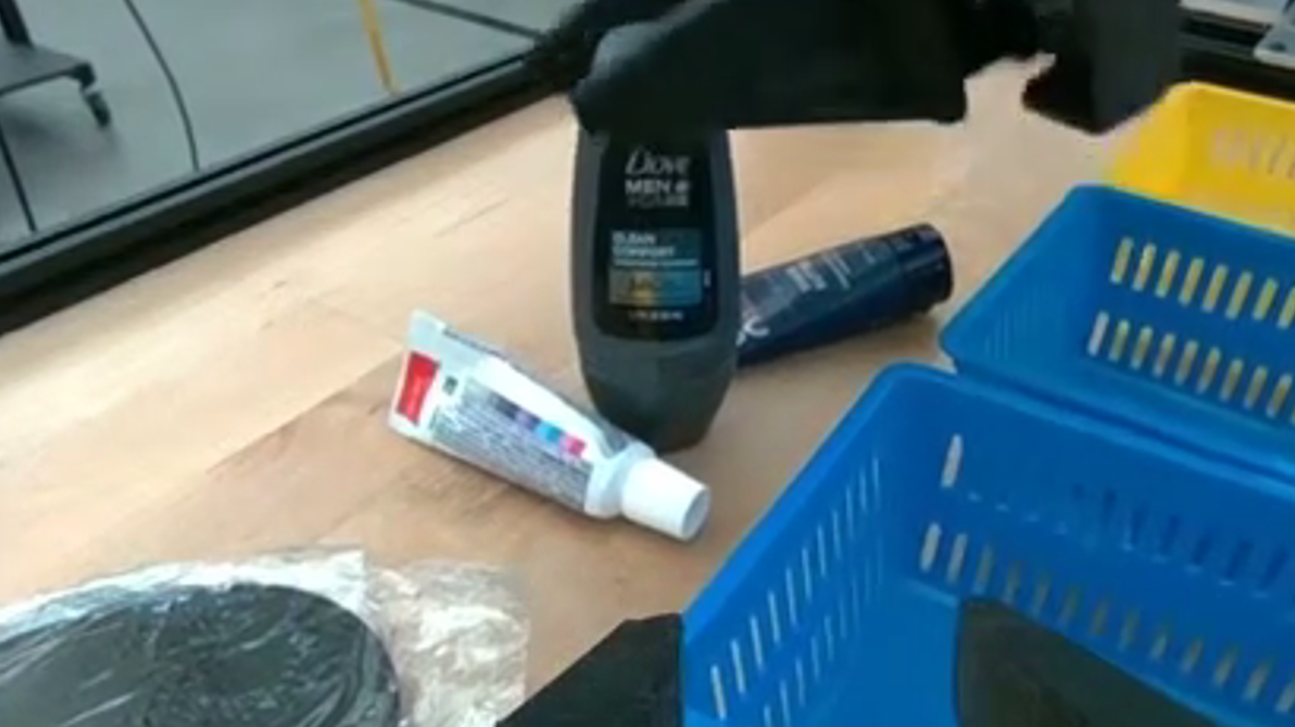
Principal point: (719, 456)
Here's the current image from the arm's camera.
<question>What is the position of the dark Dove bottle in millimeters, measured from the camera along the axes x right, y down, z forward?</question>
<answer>(-19, -46, 261)</answer>
